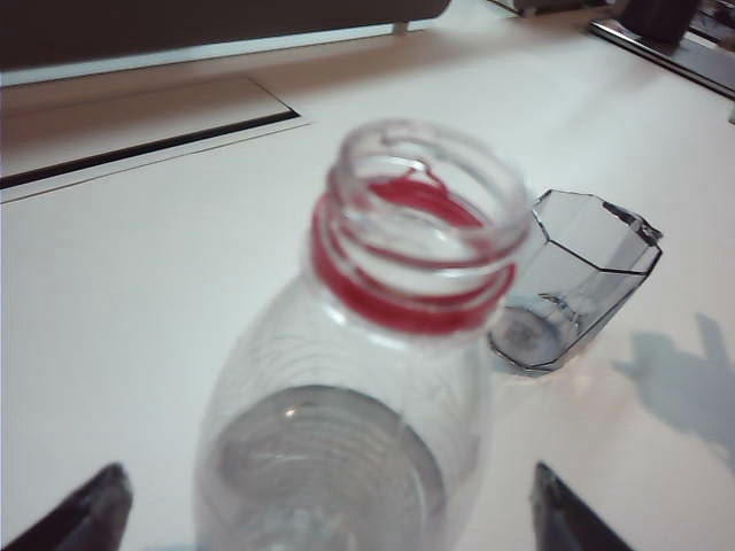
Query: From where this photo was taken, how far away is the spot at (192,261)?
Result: approximately 361 mm
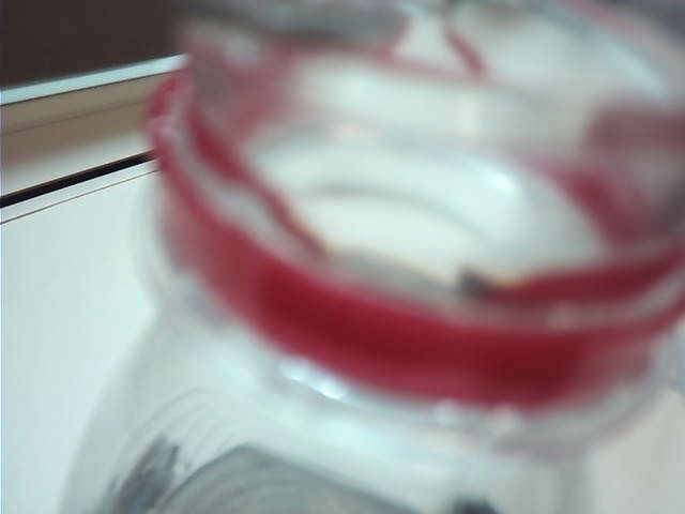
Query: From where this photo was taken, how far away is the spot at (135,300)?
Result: approximately 293 mm
